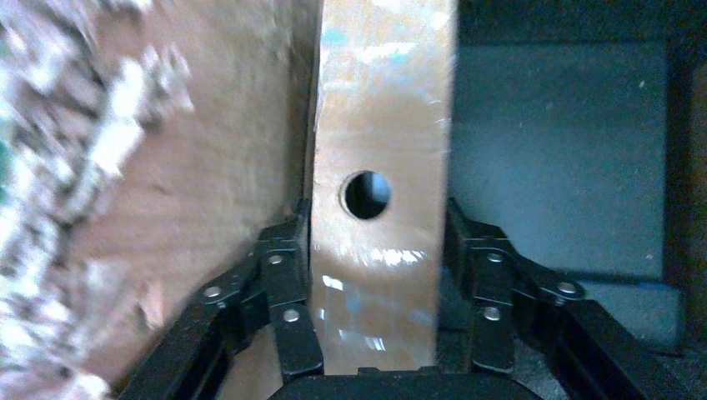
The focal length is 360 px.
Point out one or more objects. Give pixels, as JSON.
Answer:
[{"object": "cardboard box", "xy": [380, 117]}]

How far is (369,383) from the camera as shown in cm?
7.4
